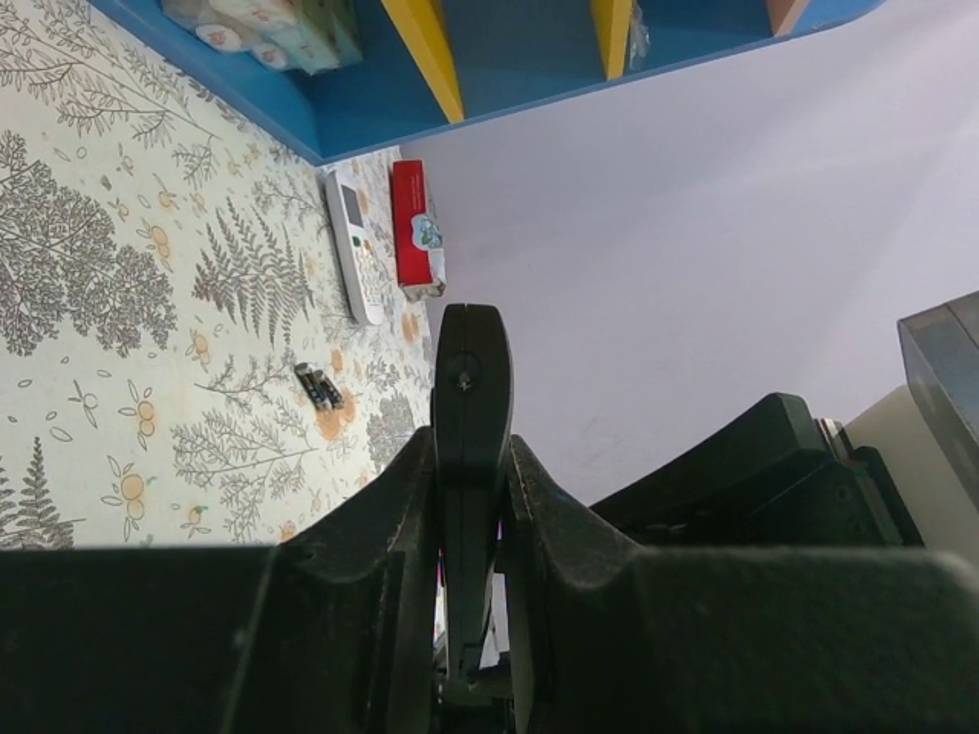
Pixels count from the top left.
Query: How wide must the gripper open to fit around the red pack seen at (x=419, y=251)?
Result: I'd estimate 5.7 cm.
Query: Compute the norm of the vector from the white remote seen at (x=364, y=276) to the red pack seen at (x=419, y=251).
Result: Approximately 21.4 cm.
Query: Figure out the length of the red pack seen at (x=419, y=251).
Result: Approximately 18.2 cm.
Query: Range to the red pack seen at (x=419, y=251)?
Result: I'd say 75.0 cm.
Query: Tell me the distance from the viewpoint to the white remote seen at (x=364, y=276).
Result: Roughly 54.9 cm.
